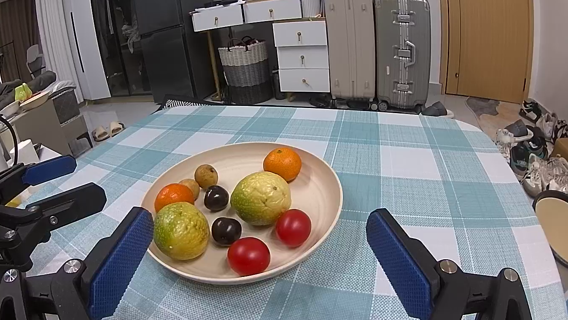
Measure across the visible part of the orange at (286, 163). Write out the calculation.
Actual span ~ 3.9 cm
Edge pixels: (267, 155), (300, 170)
Span in the image = sqrt((300 - 267)**2 + (170 - 155)**2) = 36 px
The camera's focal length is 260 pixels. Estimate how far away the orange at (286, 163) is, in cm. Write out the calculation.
Depth = focal length * actual span / span in the image = 260 * 3.9 / 36 = 28.2 cm
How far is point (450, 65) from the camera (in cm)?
158.4
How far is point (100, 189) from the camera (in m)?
0.14
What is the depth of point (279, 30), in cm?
156.2
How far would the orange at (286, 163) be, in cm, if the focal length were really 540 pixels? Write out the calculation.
Depth = focal length * actual span / span in the image = 540 * 3.9 / 36 = 58.5 cm
